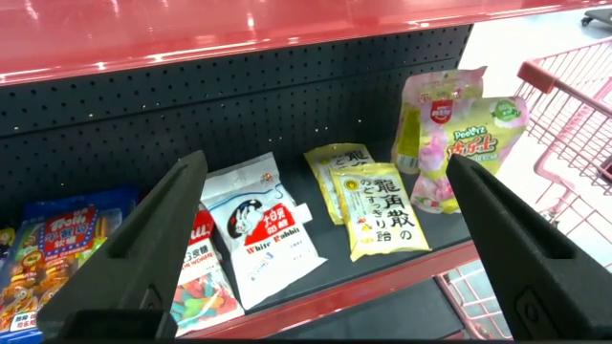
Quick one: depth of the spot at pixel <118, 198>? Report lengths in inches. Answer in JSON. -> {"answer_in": 21.4}
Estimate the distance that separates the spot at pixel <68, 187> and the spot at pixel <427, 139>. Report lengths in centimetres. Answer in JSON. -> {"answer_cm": 60.5}
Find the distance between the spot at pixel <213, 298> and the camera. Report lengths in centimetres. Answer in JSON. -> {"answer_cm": 44.4}
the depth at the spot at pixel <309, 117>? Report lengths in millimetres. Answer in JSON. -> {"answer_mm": 616}
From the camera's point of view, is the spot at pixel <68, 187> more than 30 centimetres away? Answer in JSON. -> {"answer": true}
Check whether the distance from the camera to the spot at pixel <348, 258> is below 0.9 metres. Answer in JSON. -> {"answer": true}
